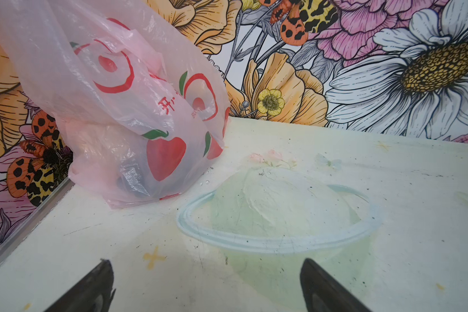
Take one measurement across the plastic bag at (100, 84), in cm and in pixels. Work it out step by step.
Actual span: about 19.1 cm
Endpoints: (47, 113), (186, 39)
Apparent span = sqrt((186 - 47)^2 + (113 - 39)^2) = 157 px
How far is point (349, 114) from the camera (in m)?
0.42
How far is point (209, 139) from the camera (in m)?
0.26
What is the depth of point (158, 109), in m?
0.19
